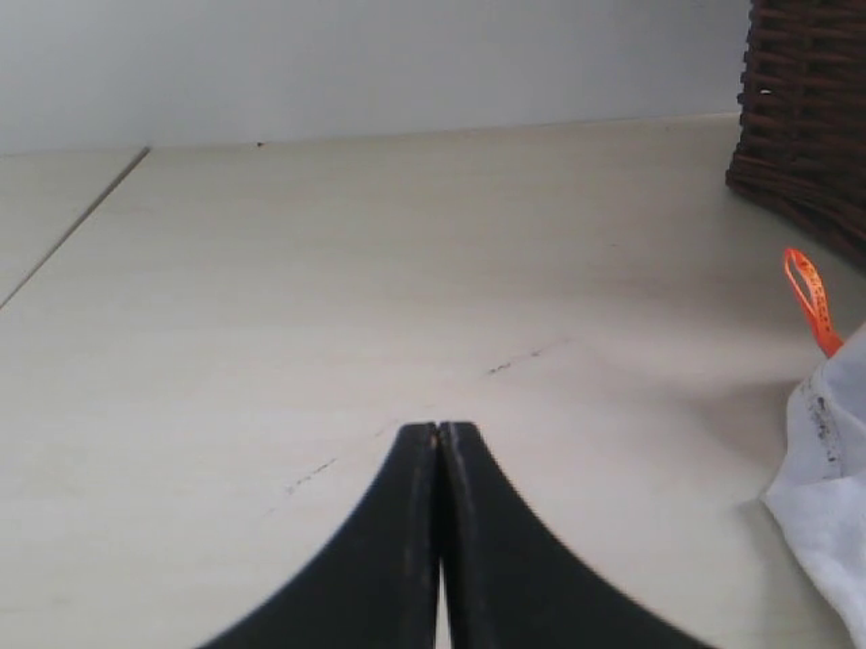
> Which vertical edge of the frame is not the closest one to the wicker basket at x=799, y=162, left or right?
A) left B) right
A) left
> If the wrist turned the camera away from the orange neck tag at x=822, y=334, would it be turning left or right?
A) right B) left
B) left
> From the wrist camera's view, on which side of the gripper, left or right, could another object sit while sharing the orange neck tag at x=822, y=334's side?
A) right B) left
A) right
